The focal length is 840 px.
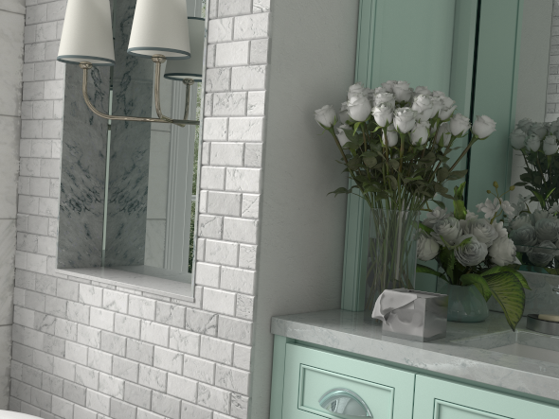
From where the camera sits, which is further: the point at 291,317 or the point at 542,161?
the point at 542,161

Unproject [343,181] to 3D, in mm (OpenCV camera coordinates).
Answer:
(184, -82, 2428)

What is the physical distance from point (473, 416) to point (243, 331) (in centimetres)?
65

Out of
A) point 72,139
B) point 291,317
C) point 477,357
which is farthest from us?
point 72,139

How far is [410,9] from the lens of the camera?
2.51 meters

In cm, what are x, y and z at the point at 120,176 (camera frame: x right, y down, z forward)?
(-55, -11, 288)

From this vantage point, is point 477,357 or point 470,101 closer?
point 477,357

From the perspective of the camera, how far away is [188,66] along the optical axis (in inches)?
104

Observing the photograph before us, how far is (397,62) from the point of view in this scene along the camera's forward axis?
2.48 meters

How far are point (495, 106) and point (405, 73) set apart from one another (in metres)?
0.31

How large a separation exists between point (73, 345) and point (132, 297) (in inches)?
14.3

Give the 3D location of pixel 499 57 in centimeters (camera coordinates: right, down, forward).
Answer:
(67, -47, 260)

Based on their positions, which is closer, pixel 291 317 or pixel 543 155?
pixel 291 317

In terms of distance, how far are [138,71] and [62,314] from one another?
2.82ft

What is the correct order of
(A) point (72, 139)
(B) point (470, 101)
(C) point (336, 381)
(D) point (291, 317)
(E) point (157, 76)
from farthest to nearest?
(A) point (72, 139) > (B) point (470, 101) > (E) point (157, 76) > (D) point (291, 317) > (C) point (336, 381)

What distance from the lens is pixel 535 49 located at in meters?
2.52

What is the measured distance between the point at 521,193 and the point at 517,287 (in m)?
0.41

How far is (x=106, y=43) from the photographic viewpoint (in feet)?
8.55

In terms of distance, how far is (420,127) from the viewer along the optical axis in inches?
82.2

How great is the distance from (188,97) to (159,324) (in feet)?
2.37

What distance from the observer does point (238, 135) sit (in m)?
2.23

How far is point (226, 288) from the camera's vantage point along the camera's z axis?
225 centimetres

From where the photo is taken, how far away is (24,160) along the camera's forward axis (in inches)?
117
